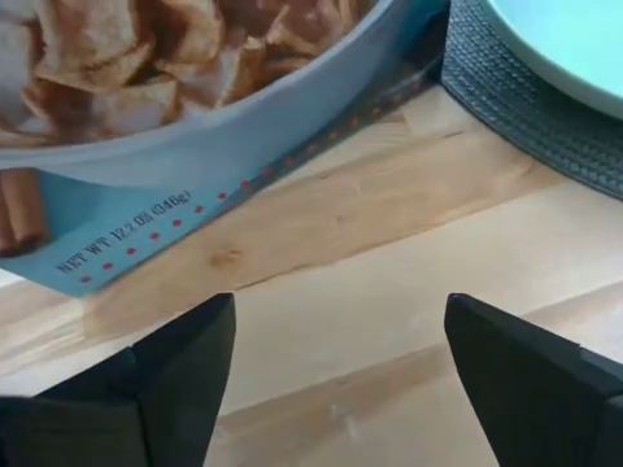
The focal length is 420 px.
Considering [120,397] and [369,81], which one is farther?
[369,81]

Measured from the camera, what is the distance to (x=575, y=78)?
152 millimetres

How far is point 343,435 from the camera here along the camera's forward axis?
148 mm

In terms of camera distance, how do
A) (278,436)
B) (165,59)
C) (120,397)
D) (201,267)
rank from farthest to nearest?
1. (201,267)
2. (278,436)
3. (165,59)
4. (120,397)

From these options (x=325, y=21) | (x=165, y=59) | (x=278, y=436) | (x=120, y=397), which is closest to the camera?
(x=120, y=397)

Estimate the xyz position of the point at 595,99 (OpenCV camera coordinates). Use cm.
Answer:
(10.4, -4.9, 15.5)

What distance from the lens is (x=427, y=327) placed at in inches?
6.17

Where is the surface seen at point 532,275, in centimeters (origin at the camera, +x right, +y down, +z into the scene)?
(8.2, 1.6, 15.7)

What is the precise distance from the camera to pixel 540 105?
0.181 metres

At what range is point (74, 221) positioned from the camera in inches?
5.45

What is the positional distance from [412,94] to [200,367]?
158 millimetres

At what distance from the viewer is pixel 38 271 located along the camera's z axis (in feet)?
0.487

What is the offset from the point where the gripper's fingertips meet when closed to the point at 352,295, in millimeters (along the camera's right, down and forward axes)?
(8, 4, 57)

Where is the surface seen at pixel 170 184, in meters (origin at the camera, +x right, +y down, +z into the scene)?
(-0.051, -0.018, 0.150)

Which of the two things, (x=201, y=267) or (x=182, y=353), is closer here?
(x=182, y=353)

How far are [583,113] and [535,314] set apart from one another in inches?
3.52

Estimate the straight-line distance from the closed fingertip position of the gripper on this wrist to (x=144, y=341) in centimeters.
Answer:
5.1

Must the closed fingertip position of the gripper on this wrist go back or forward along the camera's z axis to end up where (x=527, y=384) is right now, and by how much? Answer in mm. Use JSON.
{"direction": "back", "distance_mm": 36}

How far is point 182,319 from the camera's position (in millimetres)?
87

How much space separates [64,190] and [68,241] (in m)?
0.027

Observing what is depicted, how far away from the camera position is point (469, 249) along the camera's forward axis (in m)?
0.165

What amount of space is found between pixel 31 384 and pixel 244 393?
0.095 meters

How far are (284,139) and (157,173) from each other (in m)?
0.050

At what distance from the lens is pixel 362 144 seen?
0.191 meters

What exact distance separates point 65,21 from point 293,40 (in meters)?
0.062

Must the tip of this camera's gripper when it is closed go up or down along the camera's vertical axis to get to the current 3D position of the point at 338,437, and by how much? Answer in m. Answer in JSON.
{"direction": "down", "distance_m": 0.052}

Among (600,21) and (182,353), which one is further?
(600,21)
